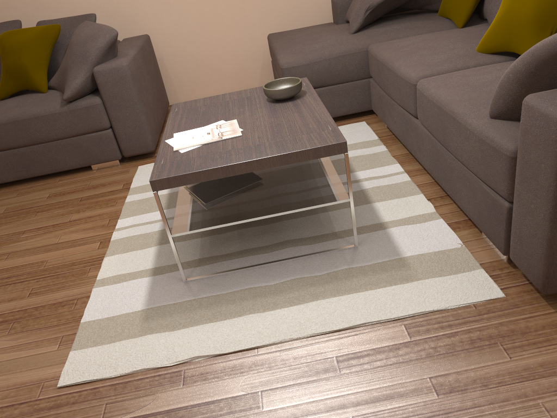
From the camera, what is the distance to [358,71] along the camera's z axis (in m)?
3.60

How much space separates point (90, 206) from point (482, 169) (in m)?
2.47

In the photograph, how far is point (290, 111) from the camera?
2.50 m

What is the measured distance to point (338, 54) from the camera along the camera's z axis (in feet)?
11.6

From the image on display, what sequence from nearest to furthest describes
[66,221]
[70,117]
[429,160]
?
[429,160] < [66,221] < [70,117]

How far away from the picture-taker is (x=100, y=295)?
2342mm

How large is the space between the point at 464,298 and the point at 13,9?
4654 millimetres

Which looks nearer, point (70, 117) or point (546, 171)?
point (546, 171)

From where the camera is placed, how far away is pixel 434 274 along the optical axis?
2.06 meters

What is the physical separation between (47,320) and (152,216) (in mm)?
903

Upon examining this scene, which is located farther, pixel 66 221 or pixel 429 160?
pixel 66 221

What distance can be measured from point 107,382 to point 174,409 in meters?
0.34

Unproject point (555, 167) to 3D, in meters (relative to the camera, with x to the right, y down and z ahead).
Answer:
(0.88, -0.13, 1.53)

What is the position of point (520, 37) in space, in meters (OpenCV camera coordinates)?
(1.25, -0.88, 2.49)

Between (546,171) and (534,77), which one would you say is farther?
(534,77)

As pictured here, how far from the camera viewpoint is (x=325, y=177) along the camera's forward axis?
2432mm

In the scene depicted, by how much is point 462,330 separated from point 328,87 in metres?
2.33

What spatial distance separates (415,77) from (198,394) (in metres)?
1.99

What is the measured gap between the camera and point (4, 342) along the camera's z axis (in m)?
2.17

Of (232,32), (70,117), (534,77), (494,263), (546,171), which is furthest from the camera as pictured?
(232,32)

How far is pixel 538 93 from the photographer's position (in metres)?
1.62

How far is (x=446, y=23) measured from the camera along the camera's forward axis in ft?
11.9

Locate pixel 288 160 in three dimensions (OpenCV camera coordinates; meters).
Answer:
(0.04, -0.21, 2.06)
